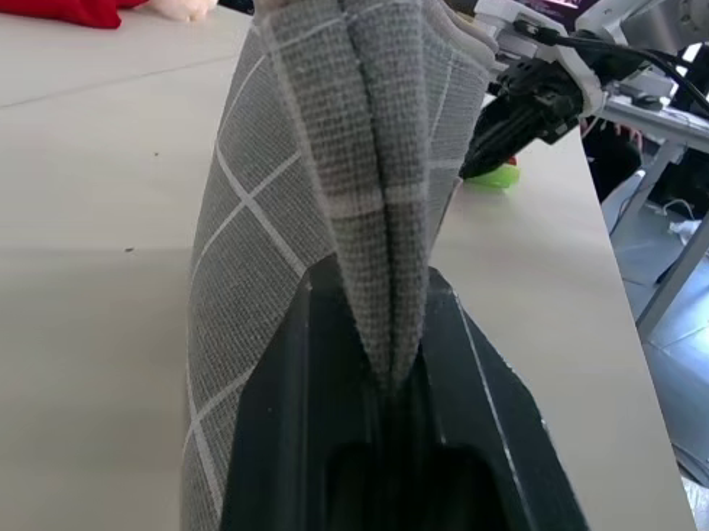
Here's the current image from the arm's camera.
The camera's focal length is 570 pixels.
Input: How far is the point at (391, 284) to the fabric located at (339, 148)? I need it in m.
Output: 0.016 m.
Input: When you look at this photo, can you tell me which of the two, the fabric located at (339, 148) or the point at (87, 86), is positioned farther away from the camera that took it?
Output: The point at (87, 86).
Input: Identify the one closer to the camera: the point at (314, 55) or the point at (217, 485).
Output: The point at (314, 55).
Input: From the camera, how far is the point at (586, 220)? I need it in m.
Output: 0.436 m.
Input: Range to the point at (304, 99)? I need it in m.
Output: 0.062 m.
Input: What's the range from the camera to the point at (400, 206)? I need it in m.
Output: 0.062 m.
